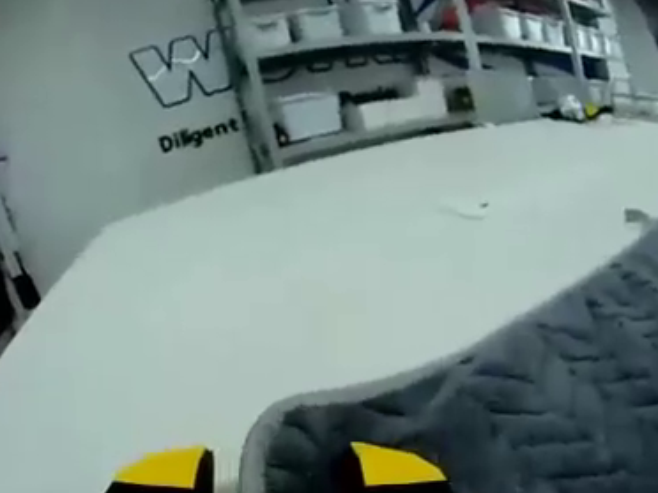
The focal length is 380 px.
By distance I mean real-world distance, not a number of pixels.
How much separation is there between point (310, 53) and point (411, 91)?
747 mm

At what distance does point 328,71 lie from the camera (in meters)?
2.511

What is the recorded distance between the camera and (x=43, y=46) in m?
1.641

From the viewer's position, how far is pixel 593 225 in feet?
0.865

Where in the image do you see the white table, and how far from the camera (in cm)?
(285,269), 29.5 cm

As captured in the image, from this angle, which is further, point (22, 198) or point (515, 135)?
point (22, 198)

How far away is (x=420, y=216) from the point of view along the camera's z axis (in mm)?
355

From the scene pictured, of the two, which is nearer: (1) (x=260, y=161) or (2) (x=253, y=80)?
(2) (x=253, y=80)

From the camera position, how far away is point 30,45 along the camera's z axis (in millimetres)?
1588

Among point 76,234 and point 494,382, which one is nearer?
point 494,382

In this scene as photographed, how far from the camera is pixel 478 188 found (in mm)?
417

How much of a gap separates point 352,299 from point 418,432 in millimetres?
122

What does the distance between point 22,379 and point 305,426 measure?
0.785 ft

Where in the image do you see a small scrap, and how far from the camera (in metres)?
[466, 205], 0.363 metres

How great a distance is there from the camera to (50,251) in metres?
1.923

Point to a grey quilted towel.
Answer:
(623,393)

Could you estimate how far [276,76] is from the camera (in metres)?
2.386

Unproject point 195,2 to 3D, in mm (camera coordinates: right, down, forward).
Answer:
(-824, -1696, 2048)

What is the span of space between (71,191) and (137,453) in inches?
95.07

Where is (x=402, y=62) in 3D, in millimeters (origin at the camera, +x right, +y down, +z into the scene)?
(617, -1458, 2695)
